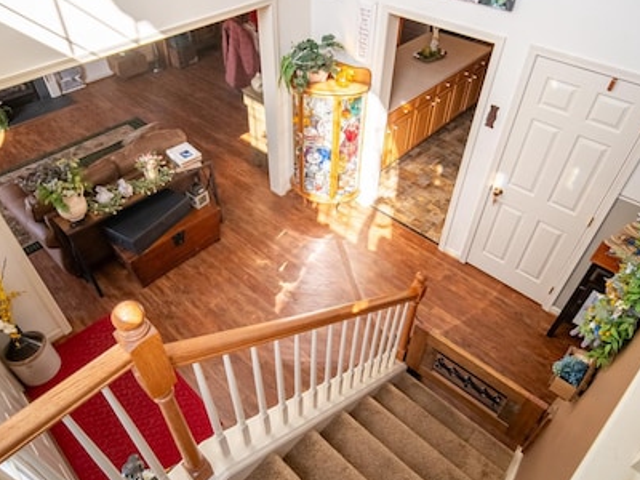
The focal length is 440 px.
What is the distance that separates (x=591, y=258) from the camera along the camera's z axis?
11.4 feet

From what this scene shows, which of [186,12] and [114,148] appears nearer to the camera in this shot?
[186,12]

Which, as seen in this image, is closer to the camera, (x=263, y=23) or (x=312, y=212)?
(x=263, y=23)

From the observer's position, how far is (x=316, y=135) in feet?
14.5

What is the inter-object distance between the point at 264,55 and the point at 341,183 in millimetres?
1524

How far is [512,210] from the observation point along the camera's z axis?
384 cm

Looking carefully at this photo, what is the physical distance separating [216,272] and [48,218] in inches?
62.0

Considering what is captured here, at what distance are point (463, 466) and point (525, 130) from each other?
2.41 m

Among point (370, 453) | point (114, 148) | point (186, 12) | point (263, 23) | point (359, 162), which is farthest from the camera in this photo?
point (114, 148)

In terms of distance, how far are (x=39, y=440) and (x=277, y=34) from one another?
3583 mm

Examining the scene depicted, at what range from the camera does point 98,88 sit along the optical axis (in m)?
7.52

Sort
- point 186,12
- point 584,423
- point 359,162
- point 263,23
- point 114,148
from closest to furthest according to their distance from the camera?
point 584,423, point 186,12, point 263,23, point 359,162, point 114,148

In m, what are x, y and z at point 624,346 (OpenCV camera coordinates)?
(1.38, 0.48, 2.05)

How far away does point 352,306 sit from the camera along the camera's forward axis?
2232mm

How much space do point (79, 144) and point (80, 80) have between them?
1.89 m

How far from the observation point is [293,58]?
3.99 meters

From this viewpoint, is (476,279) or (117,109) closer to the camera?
(476,279)

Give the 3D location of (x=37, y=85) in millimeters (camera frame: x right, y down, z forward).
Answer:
(-4700, -2583, 7221)

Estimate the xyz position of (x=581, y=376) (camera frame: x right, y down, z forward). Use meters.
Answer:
(1.48, 0.77, 2.57)

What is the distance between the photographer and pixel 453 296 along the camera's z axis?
4.19 m

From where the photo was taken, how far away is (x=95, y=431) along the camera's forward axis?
3.34 m

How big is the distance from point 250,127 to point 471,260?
131 inches

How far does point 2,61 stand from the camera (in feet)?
8.44
